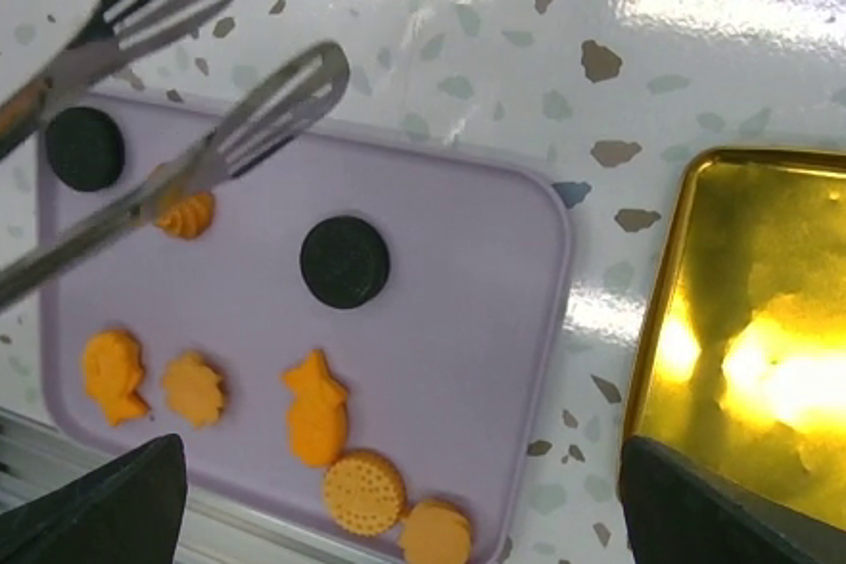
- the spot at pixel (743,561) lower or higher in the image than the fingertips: lower
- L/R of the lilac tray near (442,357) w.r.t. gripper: right
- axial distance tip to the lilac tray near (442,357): 16.5 centimeters
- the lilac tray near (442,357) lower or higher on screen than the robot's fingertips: higher
